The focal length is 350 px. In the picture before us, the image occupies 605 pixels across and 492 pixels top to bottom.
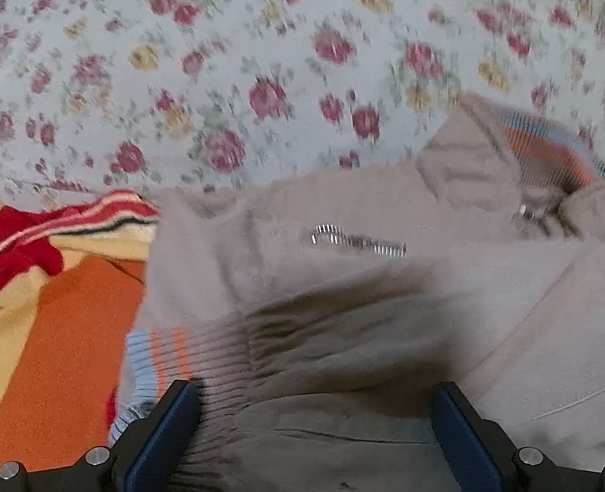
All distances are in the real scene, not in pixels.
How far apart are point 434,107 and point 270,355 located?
20.0 cm

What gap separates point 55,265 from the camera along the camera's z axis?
206mm

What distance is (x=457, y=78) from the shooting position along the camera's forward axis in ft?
0.69

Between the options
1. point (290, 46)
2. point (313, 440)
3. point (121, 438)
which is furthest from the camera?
point (290, 46)

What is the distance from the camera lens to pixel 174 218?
172 millimetres

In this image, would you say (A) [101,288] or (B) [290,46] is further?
(B) [290,46]

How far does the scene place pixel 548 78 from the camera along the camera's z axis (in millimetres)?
206

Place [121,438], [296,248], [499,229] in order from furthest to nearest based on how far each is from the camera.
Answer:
[499,229] → [296,248] → [121,438]

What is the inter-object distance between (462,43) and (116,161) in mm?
275

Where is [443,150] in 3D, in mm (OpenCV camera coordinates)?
(90, -64, 204)

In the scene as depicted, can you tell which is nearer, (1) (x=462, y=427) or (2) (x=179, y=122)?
(1) (x=462, y=427)

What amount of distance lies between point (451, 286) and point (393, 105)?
0.484ft

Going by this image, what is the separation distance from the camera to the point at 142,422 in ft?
0.26

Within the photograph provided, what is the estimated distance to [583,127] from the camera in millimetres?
209

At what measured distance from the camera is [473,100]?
0.20m

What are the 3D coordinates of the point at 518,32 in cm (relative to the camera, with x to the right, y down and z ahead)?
(17.5, -18.9, 20.7)

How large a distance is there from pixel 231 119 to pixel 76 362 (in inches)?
7.06

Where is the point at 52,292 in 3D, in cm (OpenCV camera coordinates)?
(-15.8, 2.3, 17.5)

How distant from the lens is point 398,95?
21.6 centimetres

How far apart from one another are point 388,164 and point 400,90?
0.05m

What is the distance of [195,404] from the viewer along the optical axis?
0.326 feet

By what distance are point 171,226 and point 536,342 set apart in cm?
17.6

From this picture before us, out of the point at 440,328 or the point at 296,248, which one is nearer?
the point at 440,328
